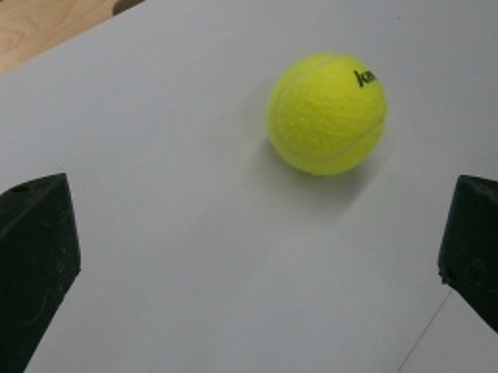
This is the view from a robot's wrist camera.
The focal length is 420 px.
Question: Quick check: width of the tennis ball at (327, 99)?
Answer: around 6 centimeters

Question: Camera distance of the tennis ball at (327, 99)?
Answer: around 21 centimeters

